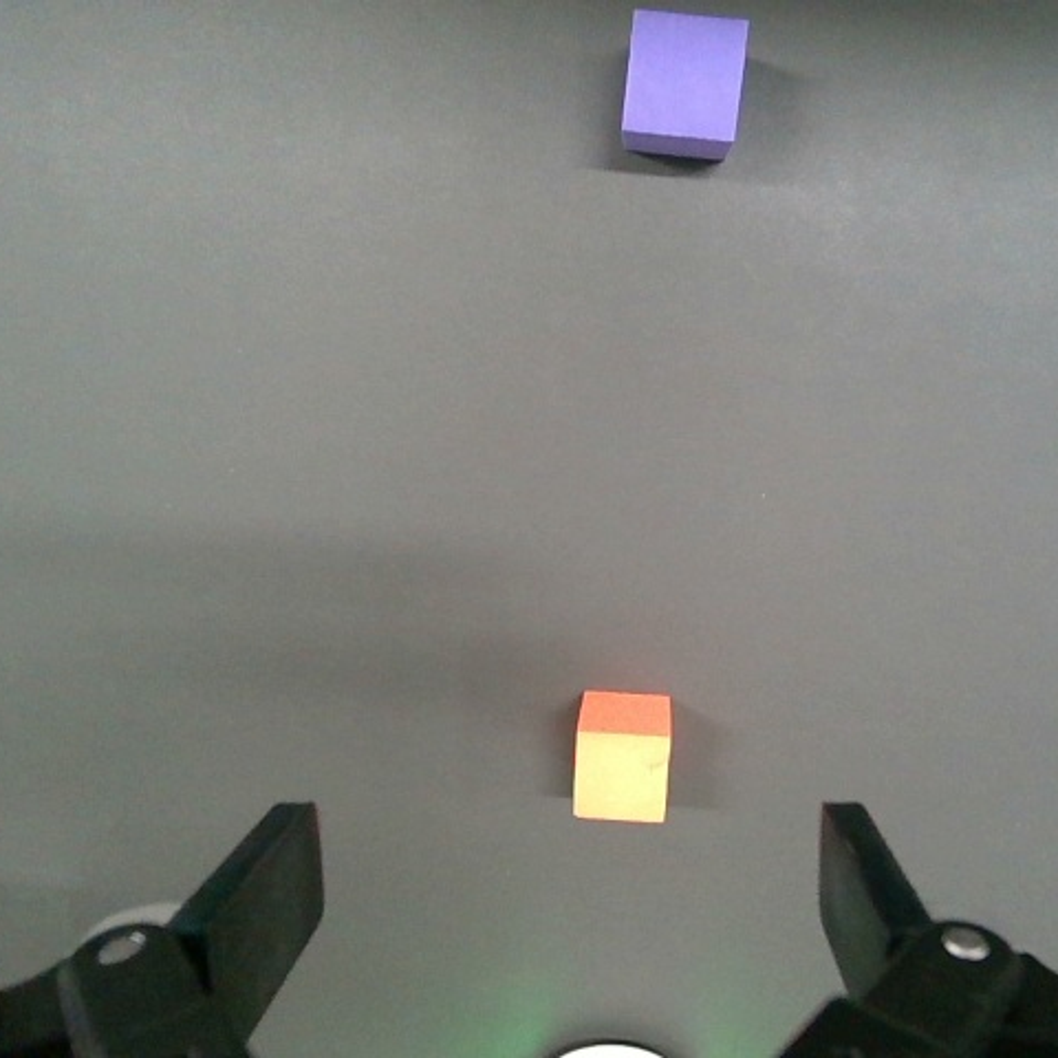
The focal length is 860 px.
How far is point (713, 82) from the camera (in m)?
0.447
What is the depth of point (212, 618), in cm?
59.6
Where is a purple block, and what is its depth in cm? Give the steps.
Location: (684, 56)
Opposite edges: (626, 78), (738, 91)
Span in the image = √((738 - 626)² + (91 - 78)²) = 113 px
Real span ≈ 5.9 cm
Depth = focal length × real span / span in the image = 860 × 5.9 / 113 = 44.9 cm
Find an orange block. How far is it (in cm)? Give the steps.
Location: (627, 728)
Opposite edges: (618, 818), (626, 693)
Span in the image = √((626 - 618)² + (818 - 693)²) = 125 px
Real span ≈ 8.2 cm
Depth = focal length × real span / span in the image = 860 × 8.2 / 125 = 56.4 cm
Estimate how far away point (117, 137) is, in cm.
52.2
